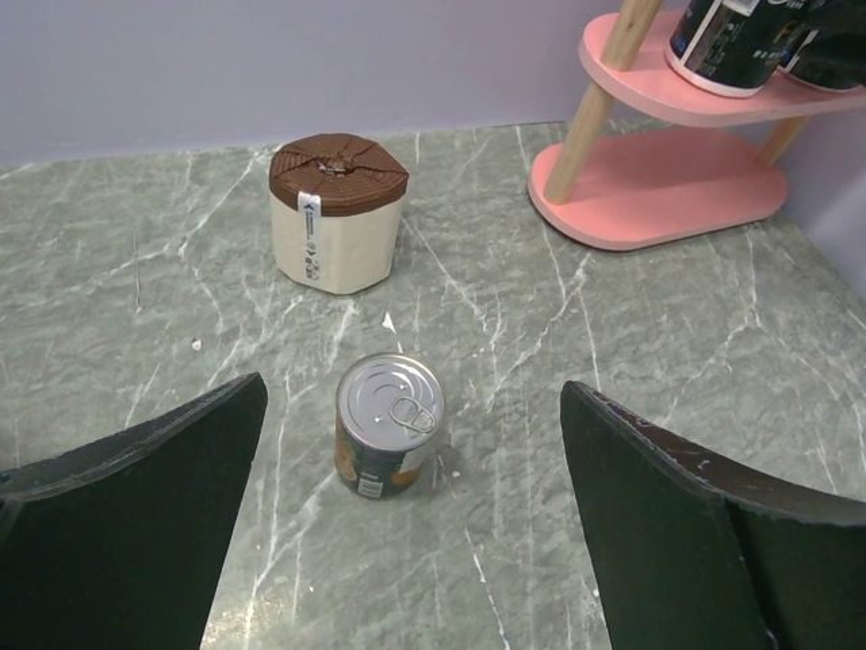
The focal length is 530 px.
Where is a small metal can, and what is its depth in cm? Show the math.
Position in the image: (390, 440)
Edge pixels: (336, 426), (440, 426)
Size in pixels = 440 - 336 = 104 px
Physical size: about 6.9 cm
Distance = focal length * physical size / size in pixels = 530 * 6.9 / 104 = 35.2 cm
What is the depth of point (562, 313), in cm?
56.6
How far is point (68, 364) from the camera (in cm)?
44.5
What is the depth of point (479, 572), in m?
0.41
